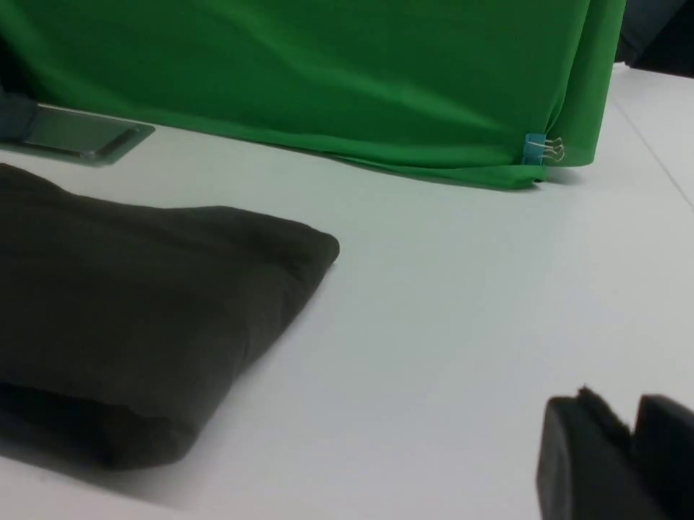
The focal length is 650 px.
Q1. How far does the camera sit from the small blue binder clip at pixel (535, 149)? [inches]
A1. 25.9

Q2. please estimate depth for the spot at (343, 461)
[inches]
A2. 12.7

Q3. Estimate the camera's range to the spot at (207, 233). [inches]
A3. 18.0

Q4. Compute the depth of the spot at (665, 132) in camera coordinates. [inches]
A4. 33.8

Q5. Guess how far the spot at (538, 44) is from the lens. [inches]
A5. 24.1

